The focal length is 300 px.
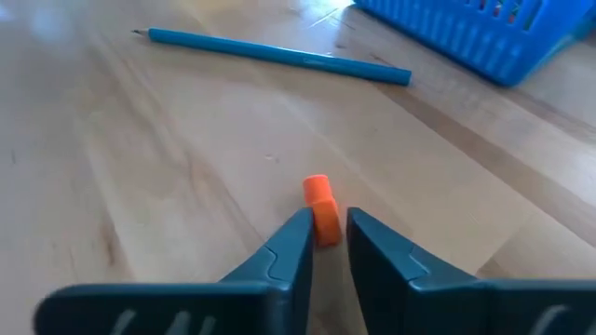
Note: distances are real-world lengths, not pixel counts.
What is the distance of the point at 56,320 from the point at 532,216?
0.441 ft

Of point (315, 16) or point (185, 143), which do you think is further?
point (315, 16)

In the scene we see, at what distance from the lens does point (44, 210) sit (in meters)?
0.120

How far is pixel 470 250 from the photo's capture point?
103mm

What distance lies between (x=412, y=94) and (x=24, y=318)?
0.573 ft

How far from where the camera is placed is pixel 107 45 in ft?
0.619

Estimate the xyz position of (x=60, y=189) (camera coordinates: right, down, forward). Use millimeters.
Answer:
(-103, 9, 126)

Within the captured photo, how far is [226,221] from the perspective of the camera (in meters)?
0.114

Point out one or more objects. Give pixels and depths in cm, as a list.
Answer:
- small orange eraser (321, 207): 10.4 cm
- blue pencil (279, 54): 16.7 cm

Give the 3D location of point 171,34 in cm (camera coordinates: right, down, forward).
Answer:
(-8.0, -8.1, 18.2)

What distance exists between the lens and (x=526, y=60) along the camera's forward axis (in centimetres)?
13.3

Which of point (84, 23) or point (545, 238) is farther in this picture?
point (84, 23)

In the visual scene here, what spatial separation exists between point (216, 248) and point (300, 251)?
48 millimetres

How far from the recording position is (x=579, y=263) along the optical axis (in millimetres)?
98

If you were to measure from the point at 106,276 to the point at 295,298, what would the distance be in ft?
0.261

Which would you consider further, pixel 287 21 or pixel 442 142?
pixel 287 21

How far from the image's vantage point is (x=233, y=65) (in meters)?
0.169

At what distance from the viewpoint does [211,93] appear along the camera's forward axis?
0.513 ft
